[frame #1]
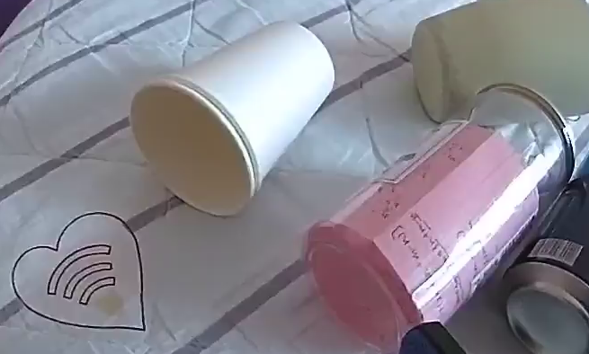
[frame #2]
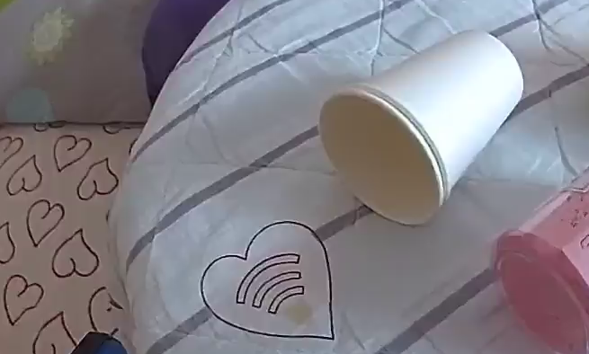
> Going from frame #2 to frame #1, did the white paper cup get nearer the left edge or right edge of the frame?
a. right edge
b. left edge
b. left edge
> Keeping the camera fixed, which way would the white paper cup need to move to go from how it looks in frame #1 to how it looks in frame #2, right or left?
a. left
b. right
b. right
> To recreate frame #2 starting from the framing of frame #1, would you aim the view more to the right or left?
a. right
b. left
b. left
